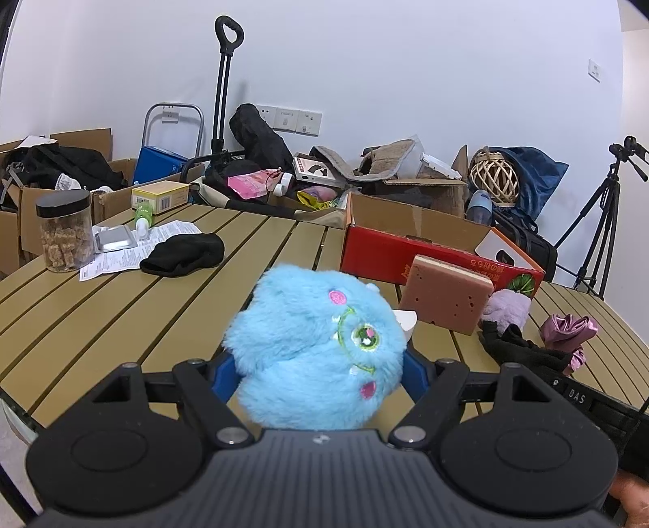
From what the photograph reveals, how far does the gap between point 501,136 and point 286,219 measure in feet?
3.148

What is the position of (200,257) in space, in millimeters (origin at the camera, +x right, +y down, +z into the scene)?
(-157, -19, 367)

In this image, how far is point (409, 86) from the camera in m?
0.935

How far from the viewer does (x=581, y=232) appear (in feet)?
3.447

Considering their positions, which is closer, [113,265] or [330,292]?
[330,292]

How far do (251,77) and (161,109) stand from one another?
423 millimetres

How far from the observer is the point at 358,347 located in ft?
0.420

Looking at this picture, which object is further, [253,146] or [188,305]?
[253,146]

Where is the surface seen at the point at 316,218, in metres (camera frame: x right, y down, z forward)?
(-0.014, -0.115, 0.646)

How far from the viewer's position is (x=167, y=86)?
0.981m

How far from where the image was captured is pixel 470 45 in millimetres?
821

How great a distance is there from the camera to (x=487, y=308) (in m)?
0.343

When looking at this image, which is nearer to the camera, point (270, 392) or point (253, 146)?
point (270, 392)

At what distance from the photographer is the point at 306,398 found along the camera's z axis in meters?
0.118

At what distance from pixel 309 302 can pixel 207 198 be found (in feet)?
2.189

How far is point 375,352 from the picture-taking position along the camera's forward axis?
0.129 meters

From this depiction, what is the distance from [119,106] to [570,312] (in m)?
1.764

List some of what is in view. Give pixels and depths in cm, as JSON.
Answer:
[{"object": "fluffy blue toy", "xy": [317, 349], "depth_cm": 12.5}, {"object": "wooden table", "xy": [121, 308], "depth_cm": 27.0}]
